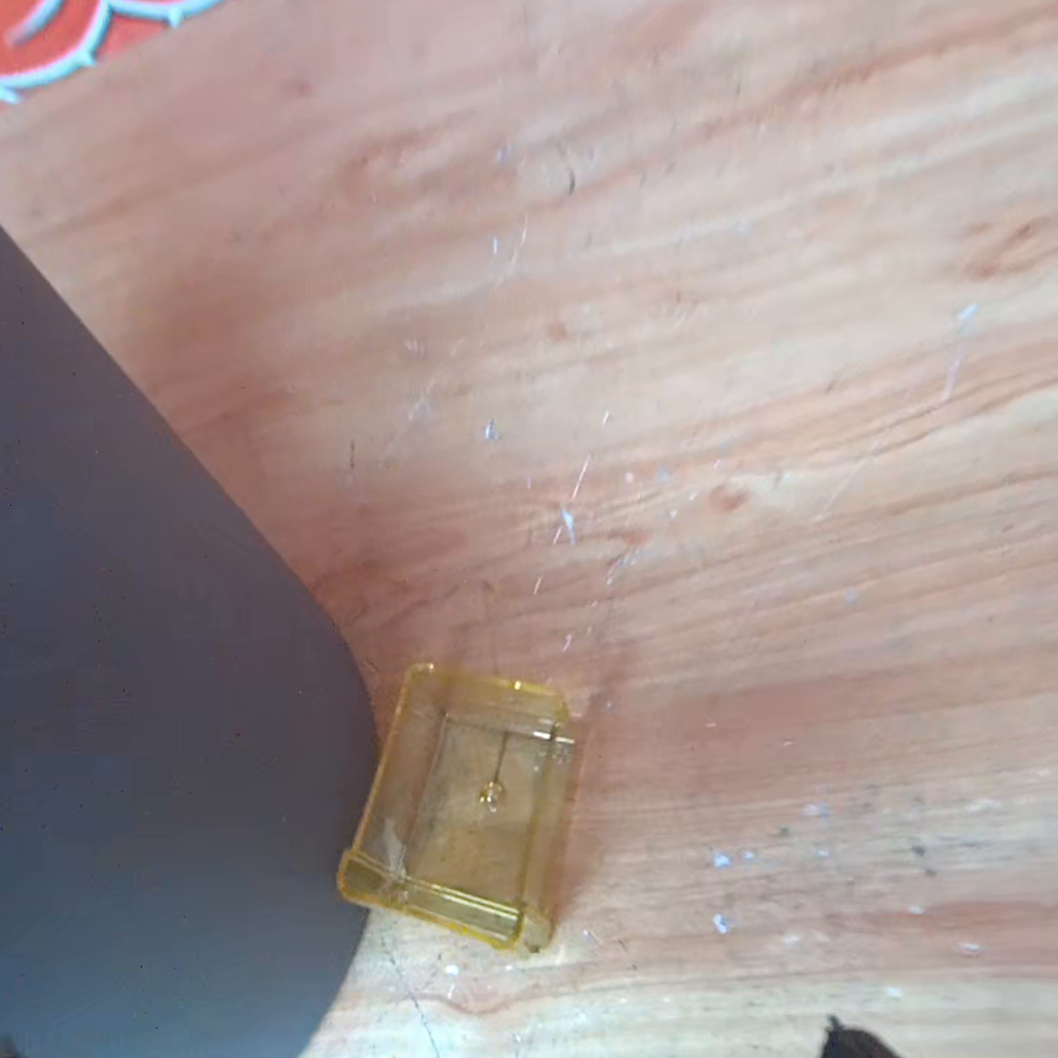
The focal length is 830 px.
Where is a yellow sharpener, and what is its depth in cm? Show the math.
Position in the image: (461, 830)
Edge pixels: (377, 771), (562, 830)
Size in pixels = √((562 - 377)² + (830 - 771)²) = 194 px
Real size ≈ 5.4 cm
Distance from the camera = focal length · real size / size in pixels = 830 · 5.4 / 194 = 23.1 cm
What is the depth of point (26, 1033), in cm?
12.8
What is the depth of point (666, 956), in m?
0.205
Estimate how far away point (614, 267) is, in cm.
29.1
